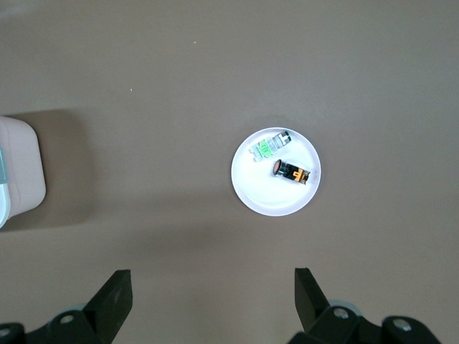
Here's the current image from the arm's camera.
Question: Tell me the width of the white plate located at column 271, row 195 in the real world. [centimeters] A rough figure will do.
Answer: 18

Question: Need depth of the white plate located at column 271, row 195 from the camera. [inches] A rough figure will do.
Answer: 23

